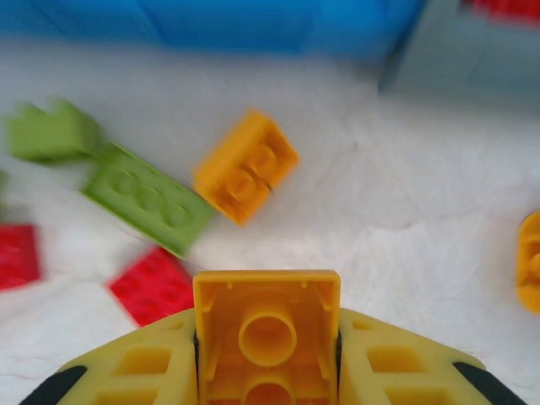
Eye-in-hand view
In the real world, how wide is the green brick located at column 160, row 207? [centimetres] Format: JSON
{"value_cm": 3.1}
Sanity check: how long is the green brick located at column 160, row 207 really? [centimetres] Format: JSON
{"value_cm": 6.1}
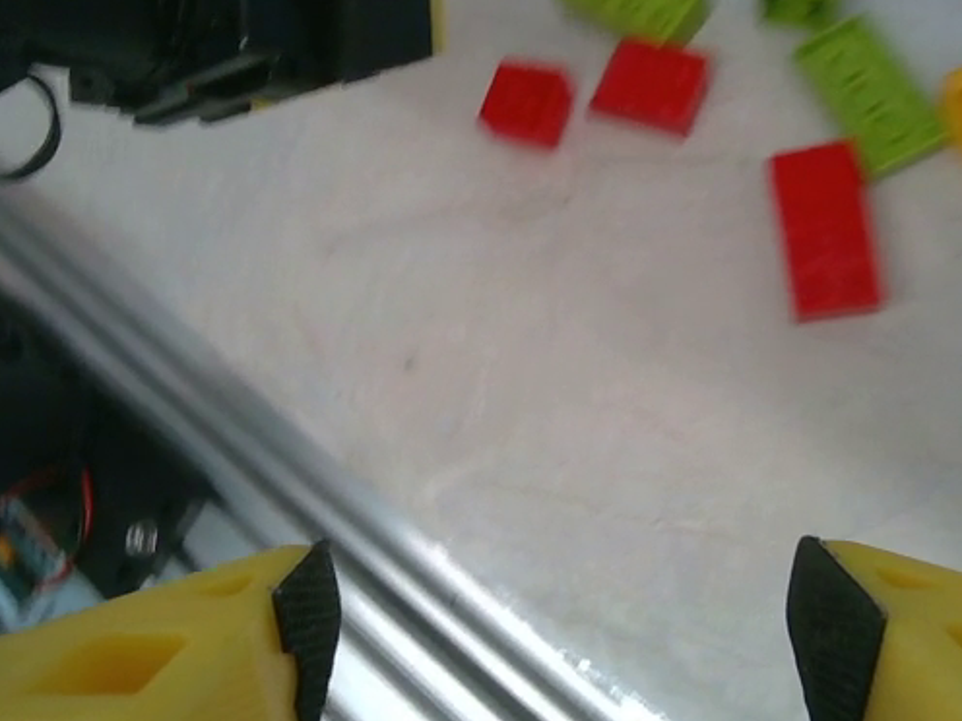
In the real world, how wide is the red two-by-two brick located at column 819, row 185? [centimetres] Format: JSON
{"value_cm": 3.1}
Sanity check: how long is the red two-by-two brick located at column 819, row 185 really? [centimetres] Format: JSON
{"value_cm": 6.5}
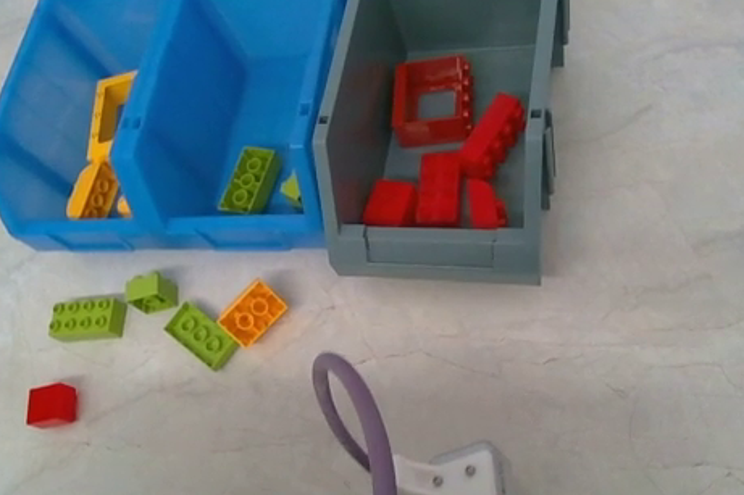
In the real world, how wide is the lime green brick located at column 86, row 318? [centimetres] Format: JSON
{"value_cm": 3.7}
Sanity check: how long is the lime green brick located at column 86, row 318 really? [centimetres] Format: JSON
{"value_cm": 6.5}
